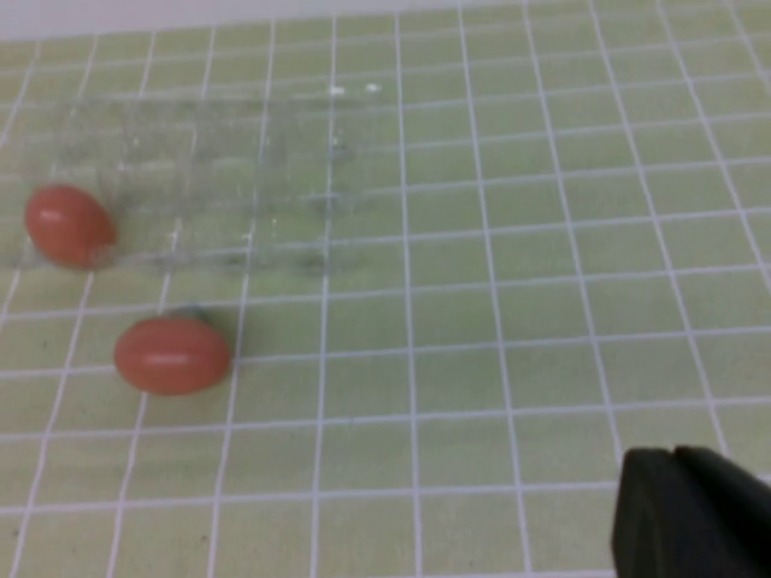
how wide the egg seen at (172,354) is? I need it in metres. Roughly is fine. My estimate is 0.04 metres.
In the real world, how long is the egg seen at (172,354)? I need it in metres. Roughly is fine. Estimated 0.06 metres.
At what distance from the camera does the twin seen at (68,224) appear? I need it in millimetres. I'd say 422 millimetres.
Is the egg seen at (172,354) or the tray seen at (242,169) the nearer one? the egg
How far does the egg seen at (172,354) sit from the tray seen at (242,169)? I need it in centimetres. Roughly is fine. My estimate is 17 centimetres.
